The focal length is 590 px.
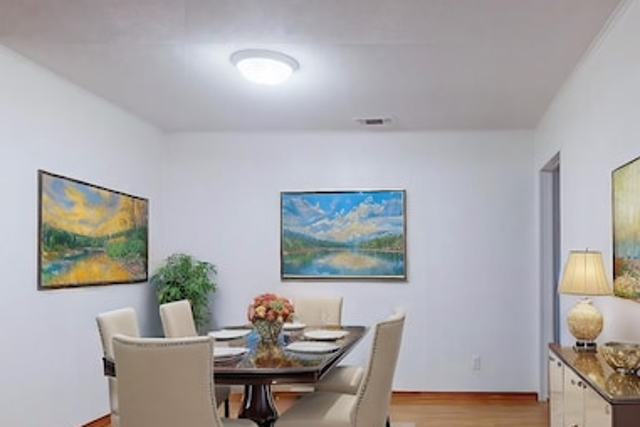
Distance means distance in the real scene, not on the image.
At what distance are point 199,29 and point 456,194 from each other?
10.6 feet

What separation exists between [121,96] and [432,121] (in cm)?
269

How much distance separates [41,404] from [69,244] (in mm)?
1146

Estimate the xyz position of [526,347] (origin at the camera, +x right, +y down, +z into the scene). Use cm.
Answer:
(197, 128, 559)

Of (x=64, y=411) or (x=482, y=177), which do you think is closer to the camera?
(x=64, y=411)

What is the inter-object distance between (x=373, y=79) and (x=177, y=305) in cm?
209

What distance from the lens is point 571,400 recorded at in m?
2.59

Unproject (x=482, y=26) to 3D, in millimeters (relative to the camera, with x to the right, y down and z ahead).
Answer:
(888, -1012, 3352)

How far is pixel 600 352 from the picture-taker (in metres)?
2.52

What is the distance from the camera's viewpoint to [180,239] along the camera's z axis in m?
6.11

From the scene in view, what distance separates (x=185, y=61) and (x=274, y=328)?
6.12ft

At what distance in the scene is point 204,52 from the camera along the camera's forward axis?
12.5 feet

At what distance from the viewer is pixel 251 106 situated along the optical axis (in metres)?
5.12

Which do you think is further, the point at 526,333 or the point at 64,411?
the point at 526,333

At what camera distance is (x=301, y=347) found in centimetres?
313

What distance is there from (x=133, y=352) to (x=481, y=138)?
4455 mm

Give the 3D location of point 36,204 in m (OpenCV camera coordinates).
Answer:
(-1.89, -0.06, 3.98)

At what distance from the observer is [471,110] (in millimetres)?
5108

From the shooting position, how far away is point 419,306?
575 centimetres

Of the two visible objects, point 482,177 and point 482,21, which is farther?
point 482,177

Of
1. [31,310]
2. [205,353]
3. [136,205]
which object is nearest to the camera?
[205,353]

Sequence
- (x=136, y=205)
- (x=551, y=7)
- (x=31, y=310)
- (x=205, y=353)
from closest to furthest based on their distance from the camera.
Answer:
(x=205, y=353) < (x=551, y=7) < (x=31, y=310) < (x=136, y=205)

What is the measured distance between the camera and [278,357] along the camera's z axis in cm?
287
